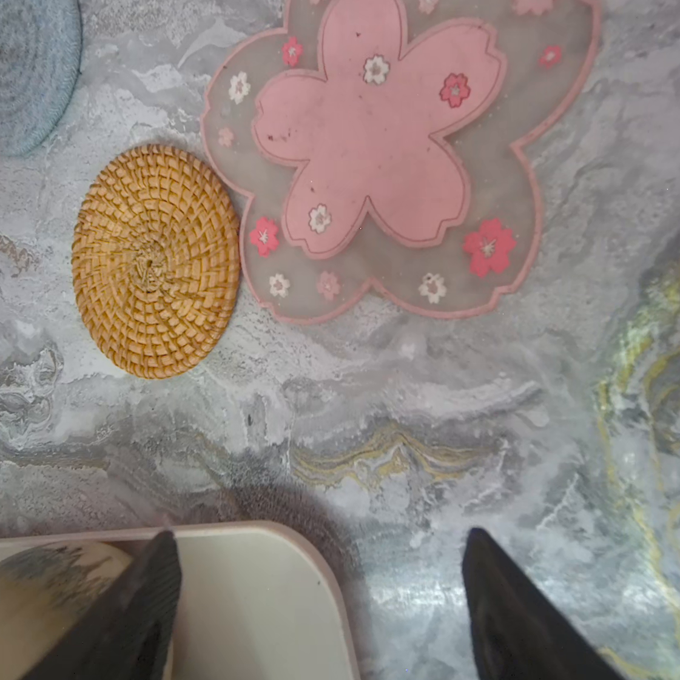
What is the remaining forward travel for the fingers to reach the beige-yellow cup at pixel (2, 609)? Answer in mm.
~30 millimetres.
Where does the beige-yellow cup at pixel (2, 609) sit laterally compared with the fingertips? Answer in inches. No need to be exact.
Left 5 inches.
